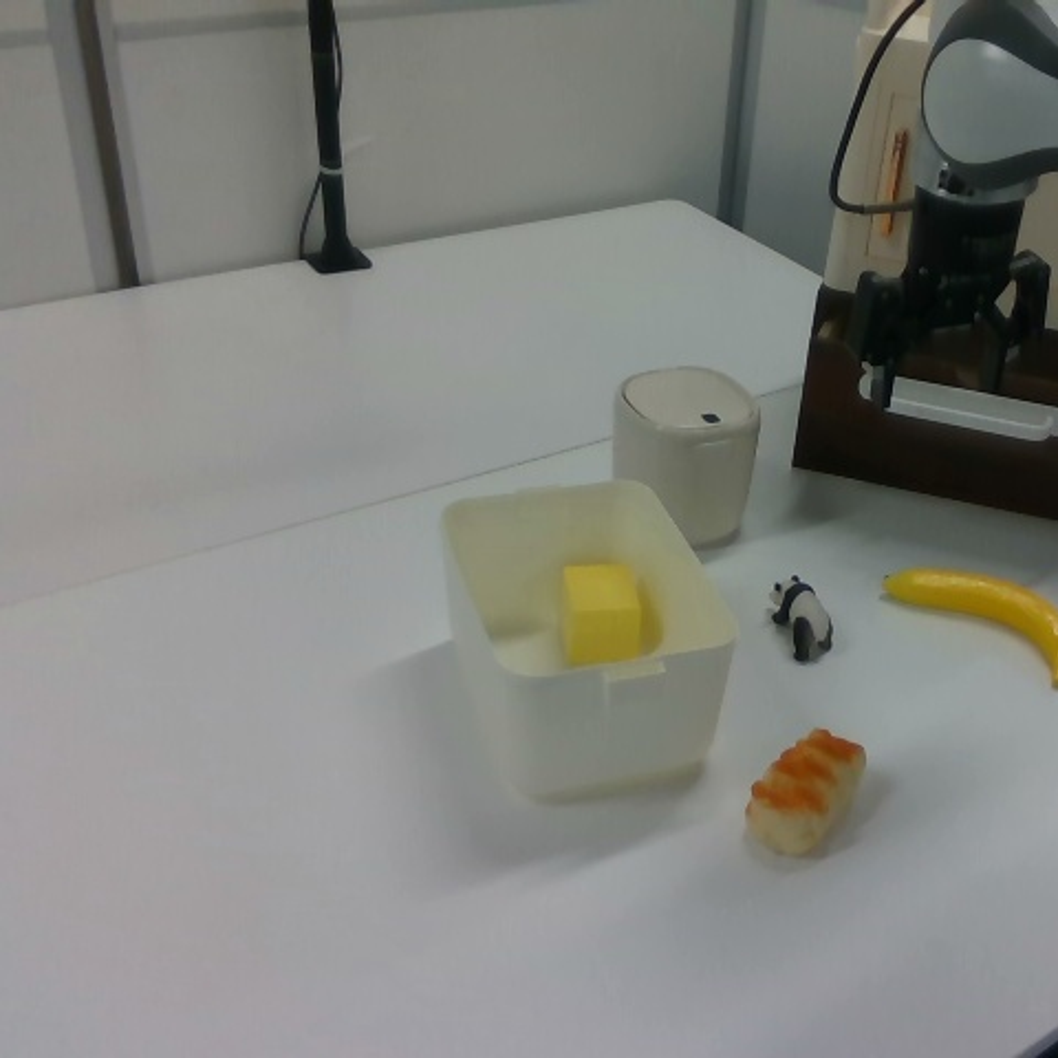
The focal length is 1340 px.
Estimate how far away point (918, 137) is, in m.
0.89
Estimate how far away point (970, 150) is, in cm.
74.4
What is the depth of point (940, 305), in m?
0.95
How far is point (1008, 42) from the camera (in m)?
0.71
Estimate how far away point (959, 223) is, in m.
0.90
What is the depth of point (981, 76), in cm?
72.0
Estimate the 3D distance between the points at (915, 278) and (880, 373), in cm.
7.6
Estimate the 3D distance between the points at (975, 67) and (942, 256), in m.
0.21
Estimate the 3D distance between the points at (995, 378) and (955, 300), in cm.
9.4
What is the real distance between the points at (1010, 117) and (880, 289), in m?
0.22
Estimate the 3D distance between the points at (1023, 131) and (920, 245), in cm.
21.2
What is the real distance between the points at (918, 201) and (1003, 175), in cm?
17.7
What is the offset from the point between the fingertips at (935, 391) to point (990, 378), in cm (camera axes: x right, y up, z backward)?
4.3, 1.1, -0.6
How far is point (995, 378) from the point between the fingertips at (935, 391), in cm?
4.6
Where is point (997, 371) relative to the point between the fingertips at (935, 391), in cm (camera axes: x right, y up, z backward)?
4.6, 1.4, 0.5
